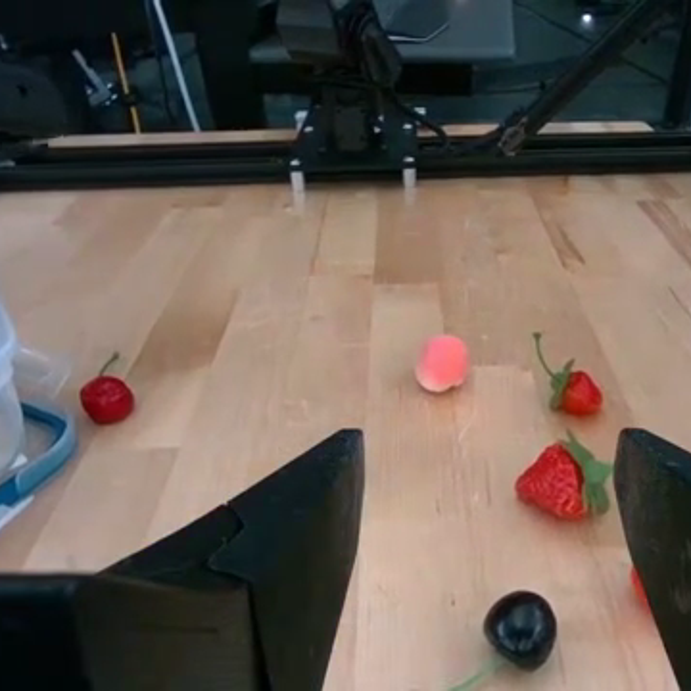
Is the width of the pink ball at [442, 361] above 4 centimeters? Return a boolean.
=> False
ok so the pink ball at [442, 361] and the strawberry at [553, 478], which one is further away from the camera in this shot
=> The pink ball.
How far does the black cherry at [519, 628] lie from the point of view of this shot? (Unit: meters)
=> 0.213 meters.
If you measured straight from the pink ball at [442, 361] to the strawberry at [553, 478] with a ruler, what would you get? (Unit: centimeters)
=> 9.8 centimeters.
